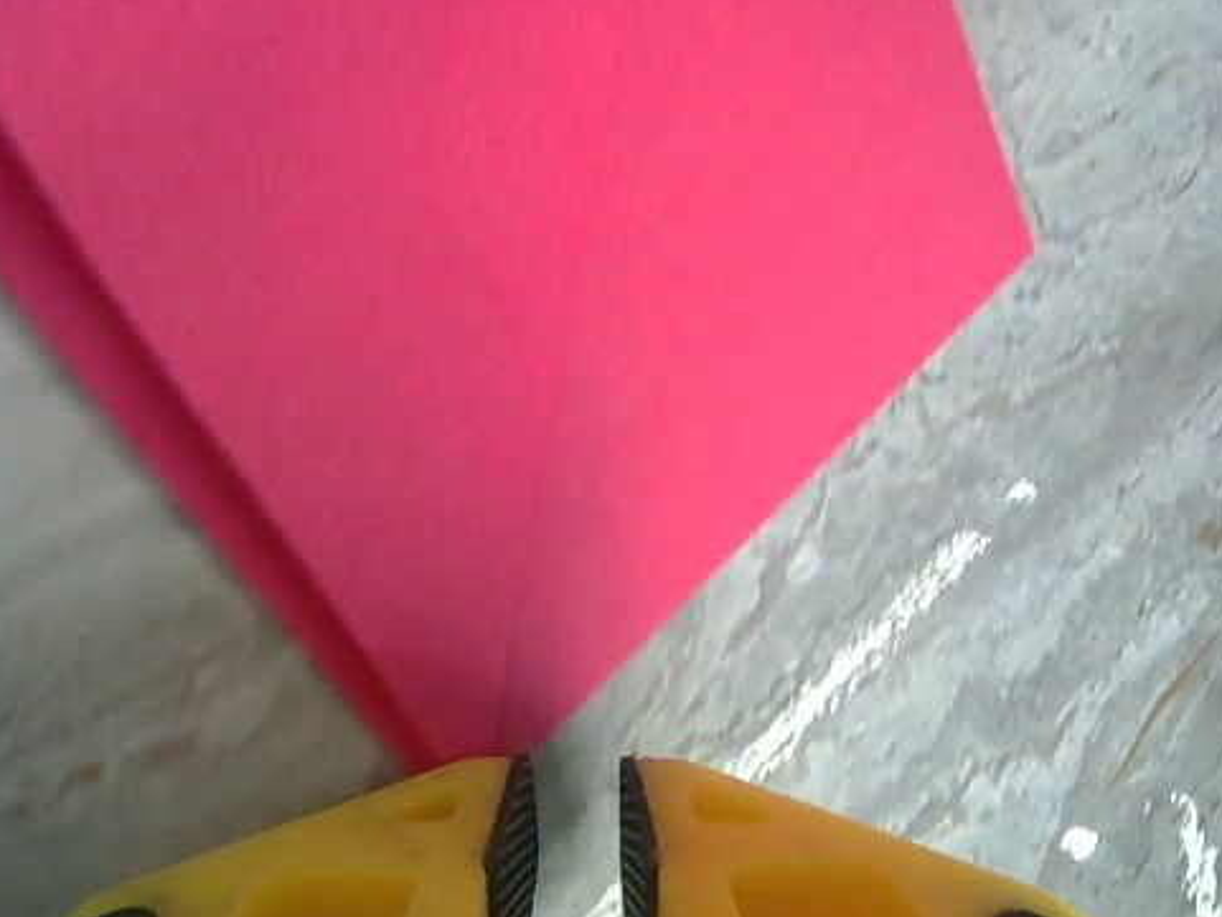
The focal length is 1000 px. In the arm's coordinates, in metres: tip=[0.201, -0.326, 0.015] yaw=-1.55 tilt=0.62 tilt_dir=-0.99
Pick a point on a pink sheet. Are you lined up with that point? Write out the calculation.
Pink sheet: pixel (514, 189)
Where the gripper would land if lowered vertically: (550, 794)
Gap right in the picture ≈ -0.005 m
Gap up in the picture ≈ 0.057 m
Picture right, in the arm's axes = (cos(yaw), sin(yaw)) = (cos(-1.55), sin(-1.55)) = (0.021, -1.000)
Picture up, in the arm's axes = (-sin(yaw), cos(yaw)) = (1.000, 0.021)
Move = gap right × picture right + gap up × picture up = -0.005 × (0.021, -1.000) + 0.057 × (1.000, 0.021) = (0.057, 0.006) m
Target = tip + move = (0.201, -0.326) + (0.057, 0.006) = (0.258, -0.320) m
Distance to move = √(0.057² + 0.006²) = 0.057 m
Lined up (within 0.02 m)? 0.057 ≥ 0.02, so no
